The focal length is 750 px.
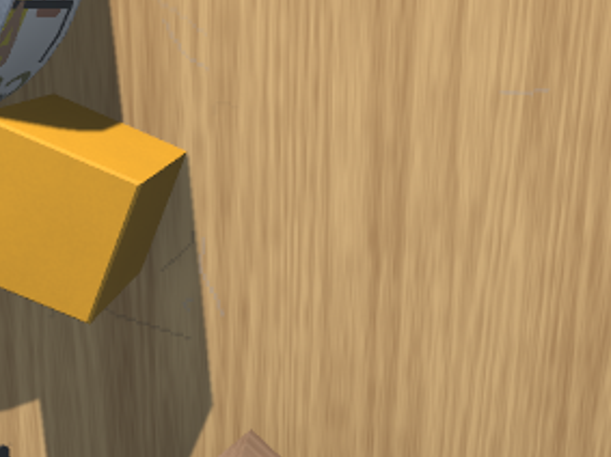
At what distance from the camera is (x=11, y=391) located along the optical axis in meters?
0.182

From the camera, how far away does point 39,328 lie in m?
0.177

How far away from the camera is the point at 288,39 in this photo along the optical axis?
151 millimetres

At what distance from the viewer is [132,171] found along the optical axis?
0.447 feet

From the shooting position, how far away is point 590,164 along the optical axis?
0.150 m

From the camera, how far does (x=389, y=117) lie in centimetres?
15.3

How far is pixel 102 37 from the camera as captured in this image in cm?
15.5

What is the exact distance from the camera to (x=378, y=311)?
16.5 cm

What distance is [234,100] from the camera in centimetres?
15.6
